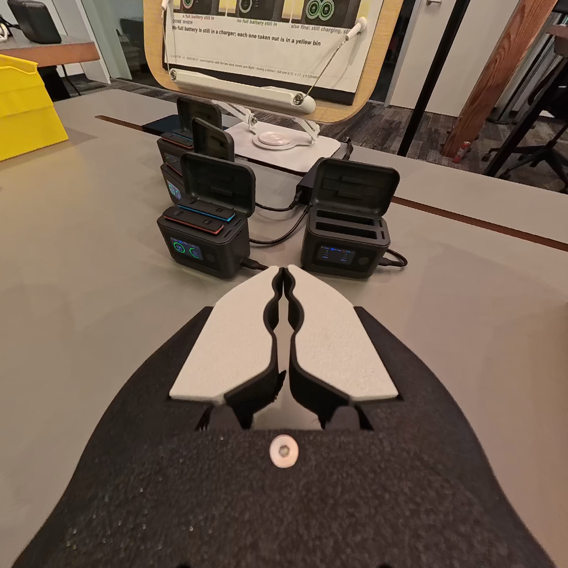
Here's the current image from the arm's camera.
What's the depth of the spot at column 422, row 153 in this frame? around 2.16 meters
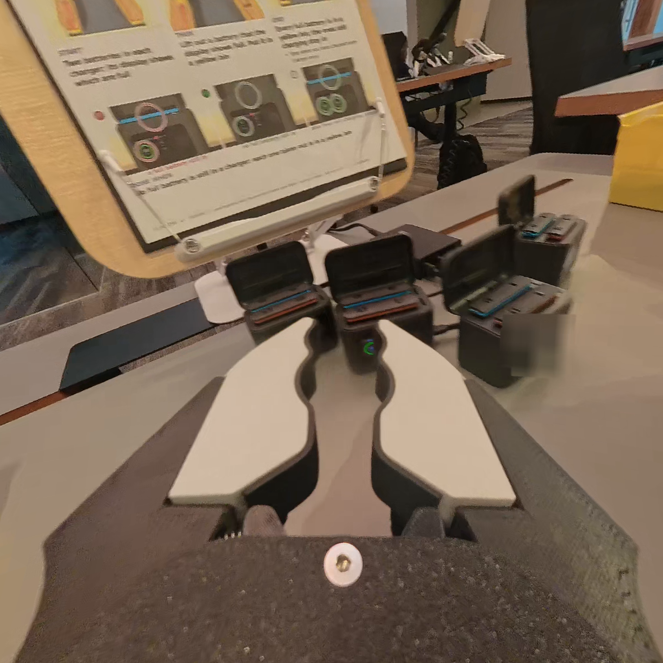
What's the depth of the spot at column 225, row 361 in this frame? around 0.32 meters
